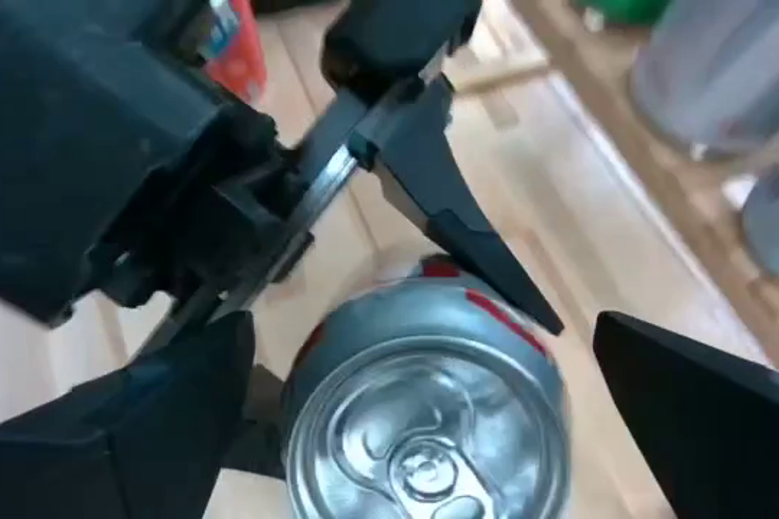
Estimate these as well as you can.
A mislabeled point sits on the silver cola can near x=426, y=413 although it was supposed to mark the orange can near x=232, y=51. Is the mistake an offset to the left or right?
right

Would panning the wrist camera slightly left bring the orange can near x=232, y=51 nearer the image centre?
yes

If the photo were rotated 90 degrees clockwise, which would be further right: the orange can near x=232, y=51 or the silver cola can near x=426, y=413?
the orange can

